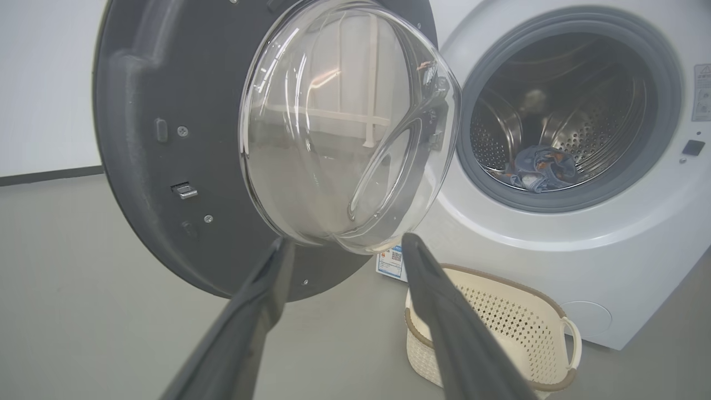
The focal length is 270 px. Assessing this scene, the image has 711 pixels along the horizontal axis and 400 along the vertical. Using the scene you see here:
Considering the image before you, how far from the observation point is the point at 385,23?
259 mm

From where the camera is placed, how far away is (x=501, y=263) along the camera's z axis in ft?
1.805

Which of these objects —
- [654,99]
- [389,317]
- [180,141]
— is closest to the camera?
[180,141]

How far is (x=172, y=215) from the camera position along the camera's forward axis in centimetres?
19.2

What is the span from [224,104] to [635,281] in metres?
0.684

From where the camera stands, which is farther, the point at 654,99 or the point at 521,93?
the point at 521,93

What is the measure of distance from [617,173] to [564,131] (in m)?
0.268

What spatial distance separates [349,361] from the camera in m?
0.522

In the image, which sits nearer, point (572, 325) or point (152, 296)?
point (572, 325)

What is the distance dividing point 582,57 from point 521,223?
1.231 feet

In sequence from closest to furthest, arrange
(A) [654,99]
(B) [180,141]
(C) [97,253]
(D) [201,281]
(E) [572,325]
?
(B) [180,141] → (D) [201,281] → (A) [654,99] → (E) [572,325] → (C) [97,253]

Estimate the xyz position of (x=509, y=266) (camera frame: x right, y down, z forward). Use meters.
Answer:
(0.314, 0.149, 0.546)

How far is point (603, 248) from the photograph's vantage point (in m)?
0.456

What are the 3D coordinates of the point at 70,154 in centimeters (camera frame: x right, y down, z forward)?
(-118.5, -16.5, 105.1)

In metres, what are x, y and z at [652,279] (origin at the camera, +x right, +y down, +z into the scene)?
(0.517, 0.149, 0.440)

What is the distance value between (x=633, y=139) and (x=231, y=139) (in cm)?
57.0

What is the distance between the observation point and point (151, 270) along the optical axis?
27.82 inches

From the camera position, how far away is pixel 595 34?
359mm

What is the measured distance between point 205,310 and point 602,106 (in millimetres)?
1031

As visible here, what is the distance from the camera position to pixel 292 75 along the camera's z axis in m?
0.215

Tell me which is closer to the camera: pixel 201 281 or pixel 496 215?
pixel 201 281

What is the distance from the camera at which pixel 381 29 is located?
25.8 centimetres

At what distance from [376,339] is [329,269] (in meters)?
0.293
